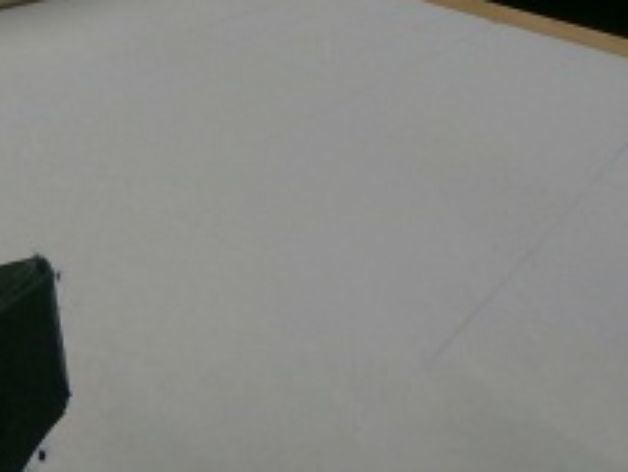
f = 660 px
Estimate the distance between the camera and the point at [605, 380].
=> 17.8 cm
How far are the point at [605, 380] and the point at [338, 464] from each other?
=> 8.0 cm
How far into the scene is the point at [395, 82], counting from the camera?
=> 33.4 cm
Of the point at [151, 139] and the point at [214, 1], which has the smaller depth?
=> the point at [151, 139]
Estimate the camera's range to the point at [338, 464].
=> 15.3 cm
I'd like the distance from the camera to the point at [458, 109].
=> 31.2 cm
